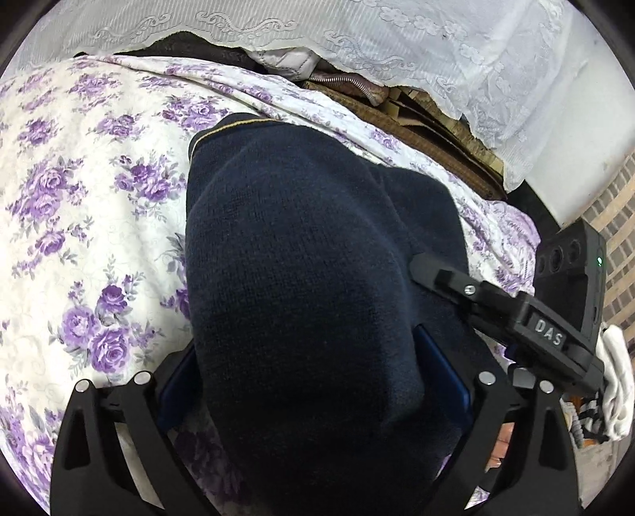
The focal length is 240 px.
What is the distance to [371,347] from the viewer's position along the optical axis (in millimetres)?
76

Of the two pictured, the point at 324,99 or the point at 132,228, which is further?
the point at 324,99

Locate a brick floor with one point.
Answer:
(615, 222)

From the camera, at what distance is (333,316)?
7.7 cm

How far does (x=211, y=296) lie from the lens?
0.076 metres

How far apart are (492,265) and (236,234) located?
1.112 ft

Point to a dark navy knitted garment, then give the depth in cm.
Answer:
(302,254), 8.1 cm

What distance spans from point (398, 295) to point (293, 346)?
0.148 feet

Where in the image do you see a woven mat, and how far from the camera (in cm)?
(445, 134), 44.4 cm

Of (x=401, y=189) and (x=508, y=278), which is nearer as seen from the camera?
(x=401, y=189)

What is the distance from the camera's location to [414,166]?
0.262 m

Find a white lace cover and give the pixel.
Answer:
[437, 52]

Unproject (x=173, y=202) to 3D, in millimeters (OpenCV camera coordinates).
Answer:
(-87, -36, 129)

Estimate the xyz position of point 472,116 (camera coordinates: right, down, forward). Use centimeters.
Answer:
(34.5, -31.5, 37.9)

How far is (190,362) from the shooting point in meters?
0.081

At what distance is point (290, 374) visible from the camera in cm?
6.9

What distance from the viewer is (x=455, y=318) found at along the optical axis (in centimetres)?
12.2

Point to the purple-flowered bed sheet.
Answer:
(79,198)

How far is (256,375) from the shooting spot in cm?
6.8

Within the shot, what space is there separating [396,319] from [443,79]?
47.7 centimetres

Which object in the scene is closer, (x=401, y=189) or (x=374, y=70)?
(x=401, y=189)

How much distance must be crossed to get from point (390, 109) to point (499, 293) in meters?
0.462
